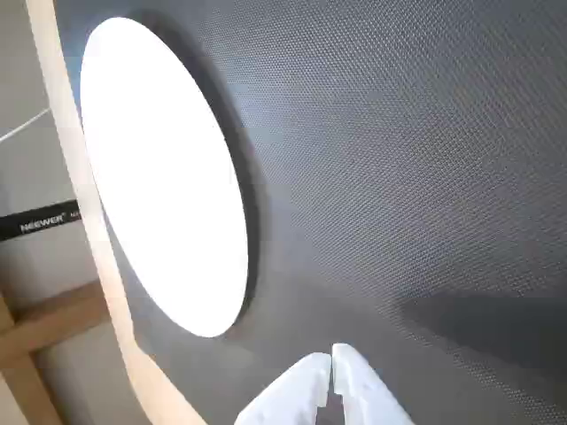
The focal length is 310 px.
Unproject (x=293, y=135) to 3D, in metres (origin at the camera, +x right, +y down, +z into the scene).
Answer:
(0.011, -0.031, 0.098)

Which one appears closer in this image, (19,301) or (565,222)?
(565,222)

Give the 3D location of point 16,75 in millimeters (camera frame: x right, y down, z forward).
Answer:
(-448, -290, 563)

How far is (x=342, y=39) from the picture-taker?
79 mm

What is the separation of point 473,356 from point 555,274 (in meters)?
0.031

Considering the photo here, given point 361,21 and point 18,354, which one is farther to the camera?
point 18,354

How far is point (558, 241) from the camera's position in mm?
64

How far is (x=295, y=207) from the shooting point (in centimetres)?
10.8

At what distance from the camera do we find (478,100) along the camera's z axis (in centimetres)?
6.5

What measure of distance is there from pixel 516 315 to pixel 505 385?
2.2 cm

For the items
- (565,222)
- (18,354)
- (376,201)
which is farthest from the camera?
(18,354)

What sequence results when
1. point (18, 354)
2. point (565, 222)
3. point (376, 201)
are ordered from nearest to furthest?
1. point (565, 222)
2. point (376, 201)
3. point (18, 354)

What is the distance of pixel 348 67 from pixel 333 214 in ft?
0.136

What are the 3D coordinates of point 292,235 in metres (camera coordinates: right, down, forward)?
(0.013, 0.001, 0.113)

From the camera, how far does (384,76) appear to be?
0.076 metres

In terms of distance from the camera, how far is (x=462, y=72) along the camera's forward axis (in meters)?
0.065

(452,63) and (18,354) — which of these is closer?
(452,63)

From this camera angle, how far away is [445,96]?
0.069 metres

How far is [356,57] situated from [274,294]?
9.0cm

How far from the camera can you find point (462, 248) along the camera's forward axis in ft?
0.252

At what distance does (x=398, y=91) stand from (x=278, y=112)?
3.7 cm

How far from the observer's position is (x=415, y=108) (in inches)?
2.88

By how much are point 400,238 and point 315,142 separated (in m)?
0.037
